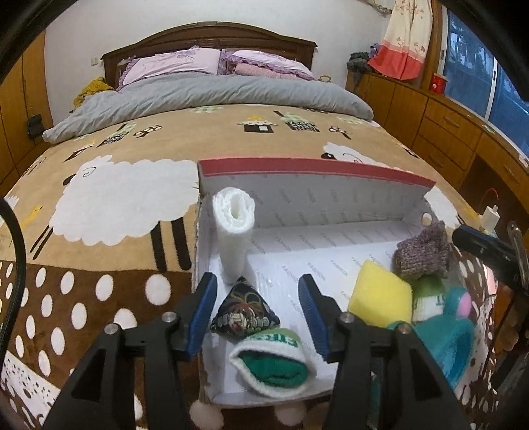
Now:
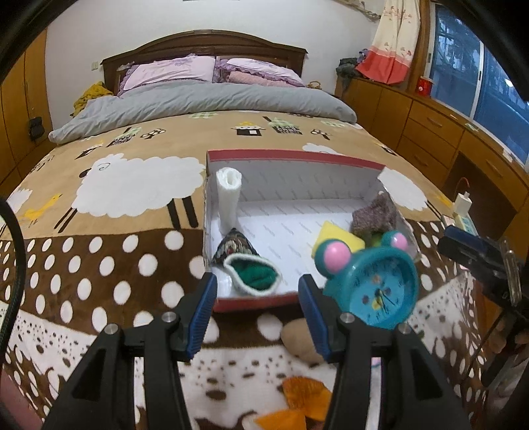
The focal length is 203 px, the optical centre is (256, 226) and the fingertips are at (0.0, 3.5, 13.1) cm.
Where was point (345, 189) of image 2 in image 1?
[386, 209]
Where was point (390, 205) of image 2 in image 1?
[448, 241]
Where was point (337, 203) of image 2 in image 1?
[375, 227]
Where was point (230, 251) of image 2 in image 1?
[238, 328]
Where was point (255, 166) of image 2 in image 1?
[273, 182]
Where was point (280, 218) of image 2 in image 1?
[306, 254]
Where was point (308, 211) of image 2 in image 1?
[342, 242]
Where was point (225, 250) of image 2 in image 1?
[230, 324]
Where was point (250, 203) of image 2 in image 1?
[264, 232]
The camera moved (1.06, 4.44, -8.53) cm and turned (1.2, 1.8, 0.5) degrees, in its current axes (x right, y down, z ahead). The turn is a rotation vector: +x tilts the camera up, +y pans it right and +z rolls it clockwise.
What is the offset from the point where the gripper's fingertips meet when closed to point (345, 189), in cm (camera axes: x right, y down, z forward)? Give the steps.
Match in image 1: (386, 209)
Lens distortion: too large to triangulate
Estimated depth ≈ 31.2 cm
Right of the camera ≈ 15.0 cm
Down from the camera ≈ -6.3 cm
Offset = (right, down, depth) − fingertips = (15.0, -6.3, 31.2) − (0.0, 3.5, 13.1) = (15.0, -9.8, 18.1) cm
Between the fingers? no
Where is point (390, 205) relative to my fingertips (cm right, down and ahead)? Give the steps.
Match in image 1: (448, 241)
Lens distortion: too large to triangulate
Estimated depth ≈ 22.8 cm
Right of the camera ≈ 18.1 cm
Down from the camera ≈ -2.8 cm
Offset = (right, down, depth) − fingertips = (18.1, -2.8, 22.8) − (0.0, 3.5, 13.1) = (18.1, -6.3, 9.7) cm
Between the fingers? no
